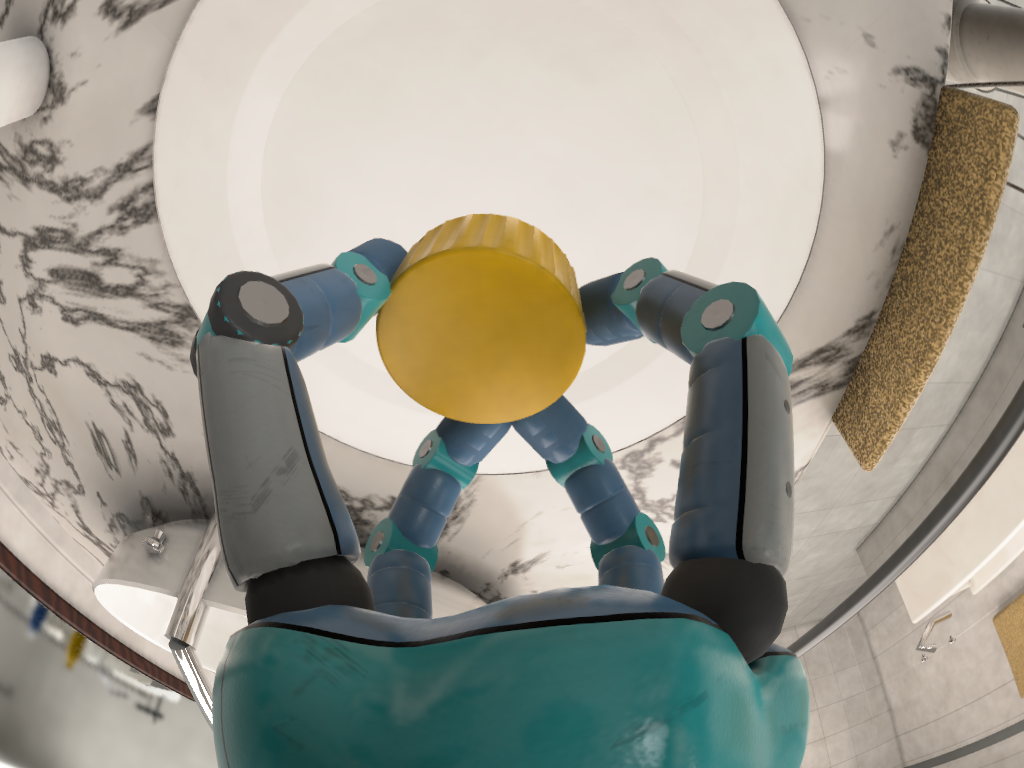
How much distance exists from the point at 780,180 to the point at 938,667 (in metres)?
4.594

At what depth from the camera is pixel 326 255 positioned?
265mm

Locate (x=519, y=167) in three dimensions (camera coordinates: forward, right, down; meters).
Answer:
(0.233, 0.004, -0.120)

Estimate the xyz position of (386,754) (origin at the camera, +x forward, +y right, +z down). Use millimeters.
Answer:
(26, -10, 28)

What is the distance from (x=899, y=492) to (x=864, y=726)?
8.512 ft

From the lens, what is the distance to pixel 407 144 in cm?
22.4

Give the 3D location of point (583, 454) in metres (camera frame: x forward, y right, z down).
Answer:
(0.115, 0.018, 0.018)

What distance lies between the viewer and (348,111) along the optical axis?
0.687ft

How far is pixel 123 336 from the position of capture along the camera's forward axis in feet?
0.994

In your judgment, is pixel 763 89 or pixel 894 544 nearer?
pixel 763 89

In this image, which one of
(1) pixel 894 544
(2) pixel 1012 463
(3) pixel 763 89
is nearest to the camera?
(3) pixel 763 89

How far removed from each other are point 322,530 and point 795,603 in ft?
13.617

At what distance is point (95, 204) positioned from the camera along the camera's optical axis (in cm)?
22.6

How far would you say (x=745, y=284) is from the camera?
0.064 metres

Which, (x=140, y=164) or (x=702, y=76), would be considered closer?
(x=702, y=76)

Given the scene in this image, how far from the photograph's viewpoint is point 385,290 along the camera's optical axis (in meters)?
0.088

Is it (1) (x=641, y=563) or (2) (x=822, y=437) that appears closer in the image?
(1) (x=641, y=563)

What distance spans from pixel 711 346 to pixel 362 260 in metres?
0.068

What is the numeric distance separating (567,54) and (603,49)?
19mm

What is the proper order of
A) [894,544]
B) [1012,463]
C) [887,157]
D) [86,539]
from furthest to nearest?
[894,544]
[1012,463]
[86,539]
[887,157]

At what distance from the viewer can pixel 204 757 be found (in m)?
1.009

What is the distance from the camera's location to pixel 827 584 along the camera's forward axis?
2.780 metres

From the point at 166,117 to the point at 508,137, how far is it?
216mm
